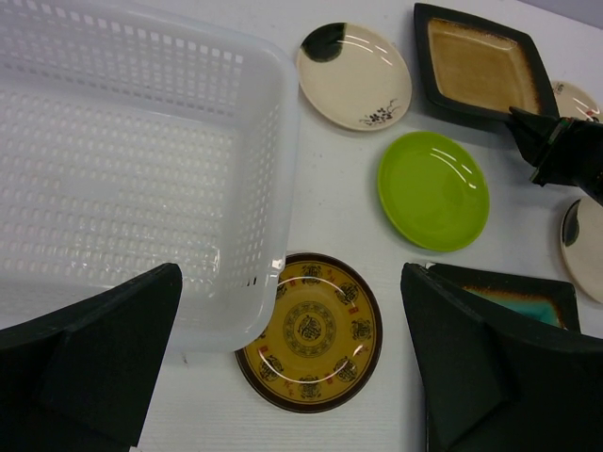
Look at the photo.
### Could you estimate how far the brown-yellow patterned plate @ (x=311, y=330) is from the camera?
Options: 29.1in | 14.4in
14.4in

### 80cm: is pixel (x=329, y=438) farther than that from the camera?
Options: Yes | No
No

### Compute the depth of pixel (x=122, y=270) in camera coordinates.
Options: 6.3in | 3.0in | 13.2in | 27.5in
13.2in

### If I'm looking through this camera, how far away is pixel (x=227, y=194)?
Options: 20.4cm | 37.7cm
37.7cm

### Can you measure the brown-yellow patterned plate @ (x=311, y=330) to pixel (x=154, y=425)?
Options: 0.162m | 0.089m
0.162m

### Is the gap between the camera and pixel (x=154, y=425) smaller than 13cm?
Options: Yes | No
No

